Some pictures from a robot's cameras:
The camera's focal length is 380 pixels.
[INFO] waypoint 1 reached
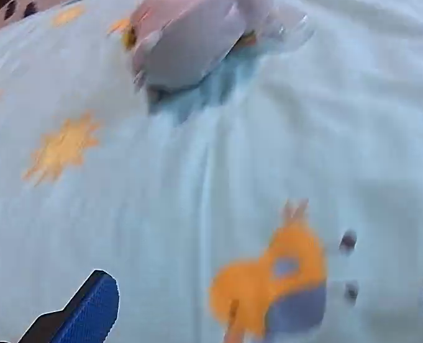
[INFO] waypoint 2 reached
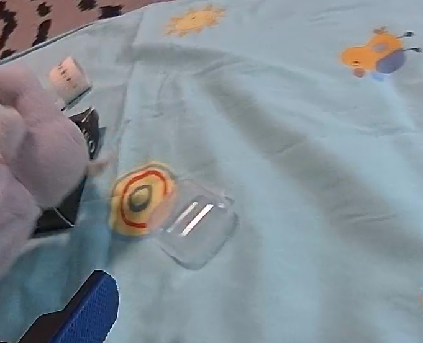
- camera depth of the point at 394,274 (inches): 5.0
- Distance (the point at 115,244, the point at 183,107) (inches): 4.0
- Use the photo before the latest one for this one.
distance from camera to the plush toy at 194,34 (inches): 8.9
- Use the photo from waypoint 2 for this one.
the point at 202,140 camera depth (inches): 8.6
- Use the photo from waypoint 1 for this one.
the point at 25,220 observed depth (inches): 8.4
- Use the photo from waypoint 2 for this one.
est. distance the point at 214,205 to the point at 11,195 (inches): 3.7
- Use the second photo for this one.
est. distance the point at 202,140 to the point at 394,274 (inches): 5.1
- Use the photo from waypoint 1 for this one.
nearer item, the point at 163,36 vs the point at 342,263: point at 342,263
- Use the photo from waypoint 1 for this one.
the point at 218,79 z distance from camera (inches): 9.9
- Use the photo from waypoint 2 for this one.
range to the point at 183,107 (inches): 9.7
